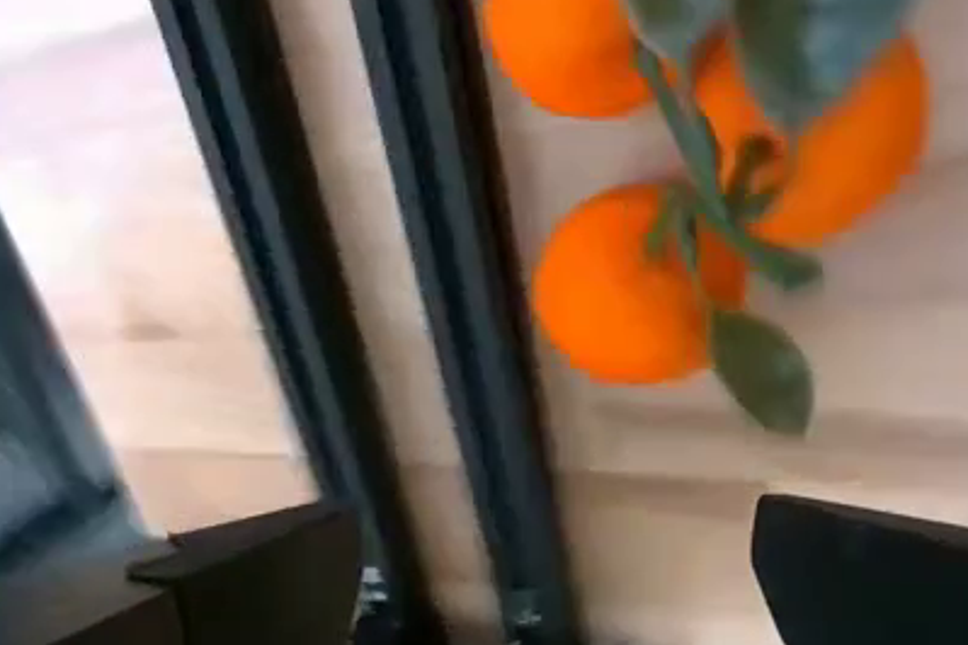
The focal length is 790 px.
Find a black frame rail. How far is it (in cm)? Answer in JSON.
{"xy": [207, 25], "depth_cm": 20.0}
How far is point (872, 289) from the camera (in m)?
0.174
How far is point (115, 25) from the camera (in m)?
0.220
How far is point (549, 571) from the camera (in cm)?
23.2
